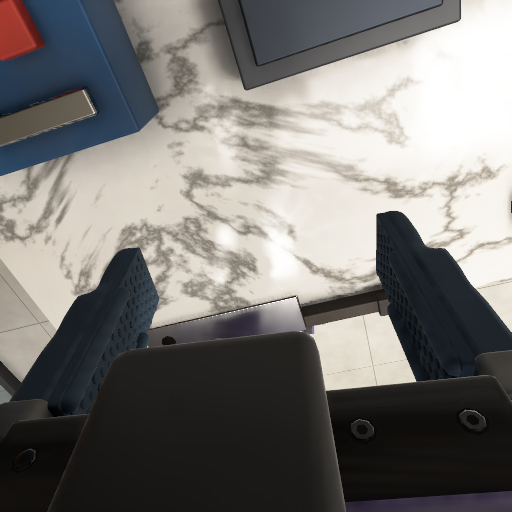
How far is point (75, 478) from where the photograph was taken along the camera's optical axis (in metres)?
0.04

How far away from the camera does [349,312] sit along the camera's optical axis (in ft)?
1.25

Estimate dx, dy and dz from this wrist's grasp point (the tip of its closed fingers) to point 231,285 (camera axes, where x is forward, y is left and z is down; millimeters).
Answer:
(229, 27, 29)

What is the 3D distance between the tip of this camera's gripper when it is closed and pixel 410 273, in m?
0.06

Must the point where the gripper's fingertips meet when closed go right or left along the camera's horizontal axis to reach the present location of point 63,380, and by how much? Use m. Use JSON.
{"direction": "left", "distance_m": 0.052}

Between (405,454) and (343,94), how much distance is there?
28.0cm

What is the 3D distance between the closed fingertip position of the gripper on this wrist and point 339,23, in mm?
166

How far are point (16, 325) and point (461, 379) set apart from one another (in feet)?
5.66

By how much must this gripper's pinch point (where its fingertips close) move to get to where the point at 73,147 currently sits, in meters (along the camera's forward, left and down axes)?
(0.094, 0.123, -0.073)

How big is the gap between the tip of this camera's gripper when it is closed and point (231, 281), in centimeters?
23.0

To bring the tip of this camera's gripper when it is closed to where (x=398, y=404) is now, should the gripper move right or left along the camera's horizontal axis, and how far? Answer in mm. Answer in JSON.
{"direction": "right", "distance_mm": 23}

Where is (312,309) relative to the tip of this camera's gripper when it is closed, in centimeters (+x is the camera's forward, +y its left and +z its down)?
(23.3, -5.6, 5.4)

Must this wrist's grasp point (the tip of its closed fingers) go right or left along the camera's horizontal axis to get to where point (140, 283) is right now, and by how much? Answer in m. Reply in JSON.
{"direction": "left", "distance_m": 0.047}

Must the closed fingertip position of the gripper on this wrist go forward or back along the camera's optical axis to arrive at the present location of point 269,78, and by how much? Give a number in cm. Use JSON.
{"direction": "forward", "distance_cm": 9.3}

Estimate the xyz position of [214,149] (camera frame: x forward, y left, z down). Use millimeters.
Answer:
(313, 34, -88)

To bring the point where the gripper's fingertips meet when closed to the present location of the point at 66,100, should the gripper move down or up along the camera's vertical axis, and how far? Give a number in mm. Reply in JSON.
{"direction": "up", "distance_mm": 95}

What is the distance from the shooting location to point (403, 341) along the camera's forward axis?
12.1cm

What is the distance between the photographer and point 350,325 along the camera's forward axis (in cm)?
145.9

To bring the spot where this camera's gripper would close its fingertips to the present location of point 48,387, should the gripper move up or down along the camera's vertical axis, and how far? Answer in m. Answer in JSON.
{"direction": "down", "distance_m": 0.032}

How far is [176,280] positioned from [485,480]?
0.35 meters
